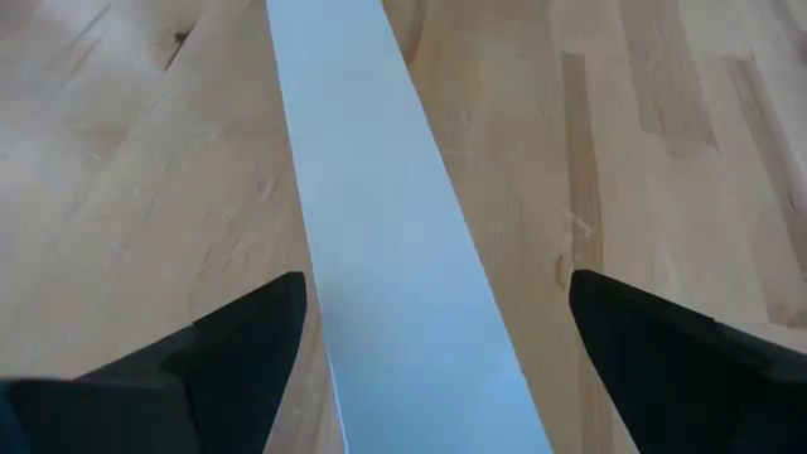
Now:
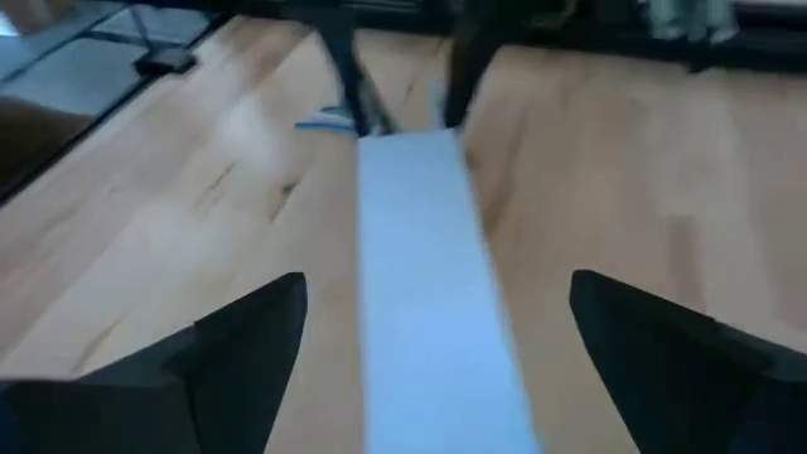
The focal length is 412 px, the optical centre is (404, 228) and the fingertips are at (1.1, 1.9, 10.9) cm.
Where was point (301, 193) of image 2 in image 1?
[197, 40]
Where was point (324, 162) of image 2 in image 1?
[219, 7]
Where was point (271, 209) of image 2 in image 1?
[163, 60]
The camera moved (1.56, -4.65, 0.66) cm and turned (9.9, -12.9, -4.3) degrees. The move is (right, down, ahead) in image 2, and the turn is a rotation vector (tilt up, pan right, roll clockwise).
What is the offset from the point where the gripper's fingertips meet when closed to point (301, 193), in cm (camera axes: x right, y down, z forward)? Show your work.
In image 1: (197, 40)
Lens distortion: small
With the camera's turn undone = (197, 40) rotated by (-9.9, 12.9, 4.3) degrees = (321, 121)
Disparity in y = 121 - 193 = -72 px
Pixels from centre = 121 - 228 = -107 px
Depth = (focal length * move down - pixels from centre * move ahead) / disparity = (412 * (-4.65) - (-107) * 0.66) / (-72) = (-1915.8 - (-70.62)) / (-72) = -1845.18 / (-72) = 25.6 cm
Right of the camera = (x - centre x) * depth / focal length = (301 - 404) * 25.6 / 412 = -6.4 cm
Down from the camera = (y - centre y) * depth / focal length = (193 - 228) * 25.6 / 412 = -2.2 cm
Offset = (right, down, depth) - fingertips = (-6.4, -2.2, 25.6) - (1.1, 1.9, 10.9) = (-7.5, -4.1, 14.7) cm
Between the fingers? no
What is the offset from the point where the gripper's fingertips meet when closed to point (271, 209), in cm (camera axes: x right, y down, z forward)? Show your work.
In image 1: (163, 60)
Lens distortion: small
With the camera's turn undone = (163, 60) rotated by (-9.9, 12.9, 4.3) degrees = (292, 138)
Disparity in y = 138 - 209 = -71 px
Pixels from centre = 138 - 228 = -90 px
Depth = (focal length * move down - pixels from centre * move ahead) / disparity = (412 * (-4.65) - (-90) * 0.66) / (-71) = (-1915.8 - (-59.4)) / (-71) = -1856.4 / (-71) = 26.1 cm
Right of the camera = (x - centre x) * depth / focal length = (271 - 404) * 26.1 / 412 = -8.4 cm
Down from the camera = (y - centre y) * depth / focal length = (209 - 228) * 26.1 / 412 = -1.2 cm
Offset = (right, down, depth) - fingertips = (-8.4, -1.2, 26.1) - (1.1, 1.9, 10.9) = (-9.5, -3.1, 15.2) cm
Between the fingers? no
